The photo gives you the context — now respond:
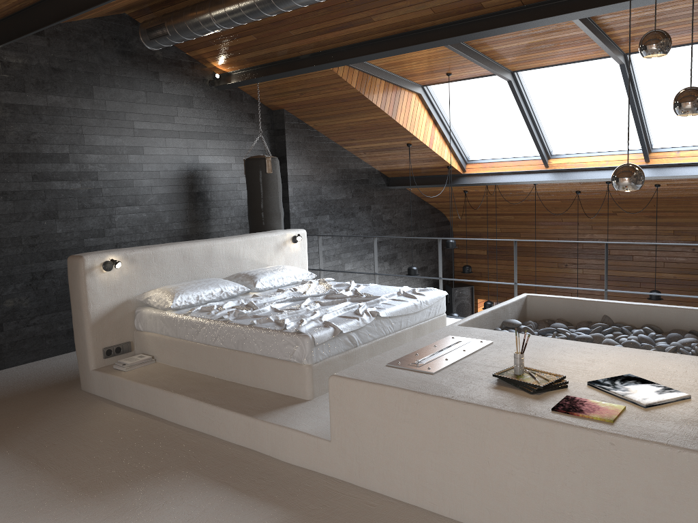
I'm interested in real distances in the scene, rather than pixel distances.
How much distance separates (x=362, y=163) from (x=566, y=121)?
10.3ft

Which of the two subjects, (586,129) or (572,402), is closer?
(572,402)

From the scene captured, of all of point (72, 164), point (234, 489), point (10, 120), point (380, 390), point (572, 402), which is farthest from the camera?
point (72, 164)

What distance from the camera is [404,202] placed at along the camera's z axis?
10626 millimetres

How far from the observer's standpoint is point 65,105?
5.99 m

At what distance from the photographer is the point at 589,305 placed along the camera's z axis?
4800 mm

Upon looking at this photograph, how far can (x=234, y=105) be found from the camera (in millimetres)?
7764

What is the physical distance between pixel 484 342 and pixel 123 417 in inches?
101

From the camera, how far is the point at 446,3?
5247 millimetres

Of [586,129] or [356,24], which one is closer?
[356,24]

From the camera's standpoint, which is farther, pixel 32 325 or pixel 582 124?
pixel 582 124

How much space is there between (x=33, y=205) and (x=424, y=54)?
4.45 metres

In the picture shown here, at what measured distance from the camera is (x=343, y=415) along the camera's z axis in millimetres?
3179

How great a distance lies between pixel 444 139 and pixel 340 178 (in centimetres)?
166

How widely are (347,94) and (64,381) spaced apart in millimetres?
4491

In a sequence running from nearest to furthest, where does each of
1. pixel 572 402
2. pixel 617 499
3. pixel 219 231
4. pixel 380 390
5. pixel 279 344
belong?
pixel 617 499 < pixel 572 402 < pixel 380 390 < pixel 279 344 < pixel 219 231

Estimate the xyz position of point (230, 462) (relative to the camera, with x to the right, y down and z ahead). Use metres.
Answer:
(-0.69, 1.18, 3.52)

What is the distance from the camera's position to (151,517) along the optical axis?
9.68 ft

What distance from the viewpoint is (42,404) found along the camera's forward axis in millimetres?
4642

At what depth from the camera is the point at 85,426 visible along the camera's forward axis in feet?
13.6

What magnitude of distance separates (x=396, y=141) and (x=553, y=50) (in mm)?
2594

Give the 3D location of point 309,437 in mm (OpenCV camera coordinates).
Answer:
(-221, 985, 3355)

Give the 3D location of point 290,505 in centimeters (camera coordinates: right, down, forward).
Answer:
(-29, 122, 301)
